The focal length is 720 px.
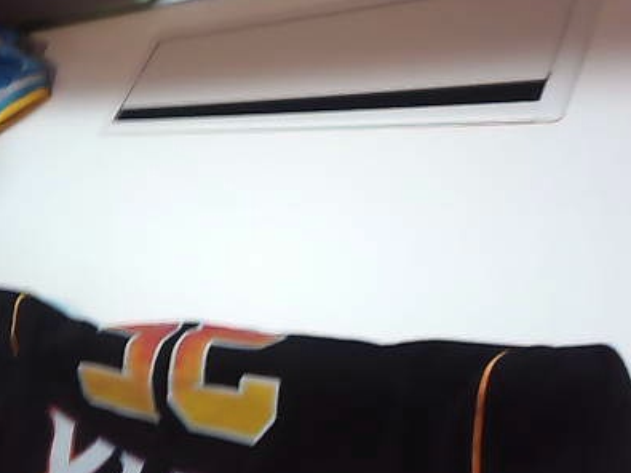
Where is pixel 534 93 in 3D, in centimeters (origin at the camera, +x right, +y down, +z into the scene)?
(11.6, -7.6, 40.4)

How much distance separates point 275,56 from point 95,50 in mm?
260

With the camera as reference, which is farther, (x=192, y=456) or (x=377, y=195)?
(x=377, y=195)

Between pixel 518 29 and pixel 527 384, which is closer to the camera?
pixel 527 384

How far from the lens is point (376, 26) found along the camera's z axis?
1.660ft

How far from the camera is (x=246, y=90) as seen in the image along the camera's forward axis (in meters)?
0.55

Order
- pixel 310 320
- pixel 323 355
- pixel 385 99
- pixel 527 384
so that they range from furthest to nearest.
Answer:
pixel 385 99, pixel 310 320, pixel 323 355, pixel 527 384

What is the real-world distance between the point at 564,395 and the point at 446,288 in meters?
0.10

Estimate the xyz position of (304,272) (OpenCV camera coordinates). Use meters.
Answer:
(-0.006, 0.021, 0.416)

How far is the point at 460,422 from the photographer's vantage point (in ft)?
0.99

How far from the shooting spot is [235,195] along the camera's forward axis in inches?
19.07

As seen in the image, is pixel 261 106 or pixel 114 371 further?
pixel 261 106

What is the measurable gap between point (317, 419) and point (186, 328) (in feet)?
0.33

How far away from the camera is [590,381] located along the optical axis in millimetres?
274

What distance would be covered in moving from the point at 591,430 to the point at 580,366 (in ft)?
0.08

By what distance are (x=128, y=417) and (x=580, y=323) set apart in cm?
23.9

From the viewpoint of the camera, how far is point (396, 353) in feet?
1.07

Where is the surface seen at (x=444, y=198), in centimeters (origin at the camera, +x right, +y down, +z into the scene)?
(6.9, -2.0, 39.5)

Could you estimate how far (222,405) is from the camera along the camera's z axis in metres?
0.35

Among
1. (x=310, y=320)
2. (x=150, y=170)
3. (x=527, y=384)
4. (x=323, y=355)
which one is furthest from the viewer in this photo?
(x=150, y=170)

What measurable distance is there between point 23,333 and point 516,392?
0.33 metres

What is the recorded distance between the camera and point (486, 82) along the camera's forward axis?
1.398 feet

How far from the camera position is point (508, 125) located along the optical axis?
0.40 m
